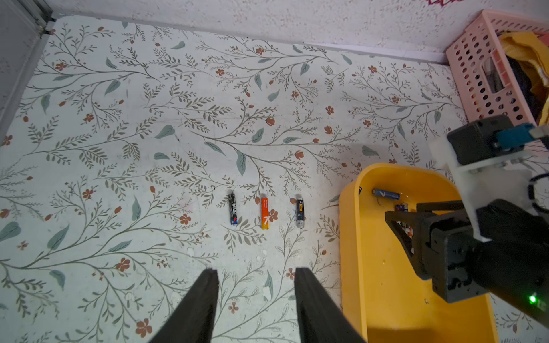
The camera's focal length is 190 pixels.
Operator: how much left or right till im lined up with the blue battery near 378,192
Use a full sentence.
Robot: Seen from the wrist camera, the blue battery near 378,192 is offset from the fingertips by 186 mm to the right.
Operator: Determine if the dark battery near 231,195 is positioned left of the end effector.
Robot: yes
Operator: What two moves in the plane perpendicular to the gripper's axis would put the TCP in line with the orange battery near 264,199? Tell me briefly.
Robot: It's 3 mm to the right and 77 mm down.
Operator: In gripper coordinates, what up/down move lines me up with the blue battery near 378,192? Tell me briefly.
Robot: Go 80 mm down.
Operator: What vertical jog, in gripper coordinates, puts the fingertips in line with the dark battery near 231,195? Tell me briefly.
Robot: Go 69 mm down.
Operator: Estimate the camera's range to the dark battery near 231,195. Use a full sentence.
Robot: The dark battery near 231,195 has a depth from the camera of 277 mm.
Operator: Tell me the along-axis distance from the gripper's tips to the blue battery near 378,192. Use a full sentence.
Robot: To be level with the blue battery near 378,192, the gripper must still advance 194 mm.
